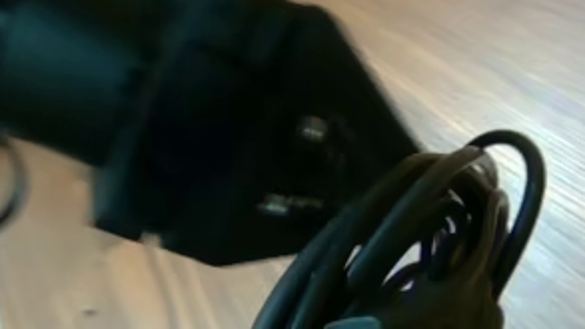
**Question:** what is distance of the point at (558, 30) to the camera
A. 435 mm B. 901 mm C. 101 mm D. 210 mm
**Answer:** A. 435 mm

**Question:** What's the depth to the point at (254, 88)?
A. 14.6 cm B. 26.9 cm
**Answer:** A. 14.6 cm

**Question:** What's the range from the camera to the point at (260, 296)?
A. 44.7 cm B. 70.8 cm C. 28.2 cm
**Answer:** A. 44.7 cm

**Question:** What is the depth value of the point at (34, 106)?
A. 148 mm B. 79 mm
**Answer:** A. 148 mm

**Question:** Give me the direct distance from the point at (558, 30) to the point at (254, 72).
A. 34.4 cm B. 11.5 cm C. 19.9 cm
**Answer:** A. 34.4 cm

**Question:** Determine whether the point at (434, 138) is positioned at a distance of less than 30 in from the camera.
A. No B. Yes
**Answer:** B. Yes

